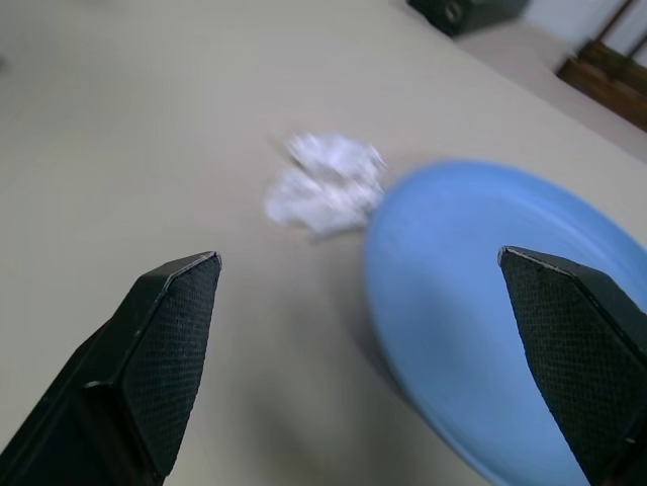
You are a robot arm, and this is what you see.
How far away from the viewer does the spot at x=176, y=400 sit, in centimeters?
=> 7.3 centimeters
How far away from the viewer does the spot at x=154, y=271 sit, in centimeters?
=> 8.0 centimeters
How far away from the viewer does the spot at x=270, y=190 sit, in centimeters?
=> 23.2 centimeters
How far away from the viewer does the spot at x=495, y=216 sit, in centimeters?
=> 25.6 centimeters
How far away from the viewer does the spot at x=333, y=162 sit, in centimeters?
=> 22.7 centimeters
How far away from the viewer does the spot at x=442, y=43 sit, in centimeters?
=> 44.5 centimeters
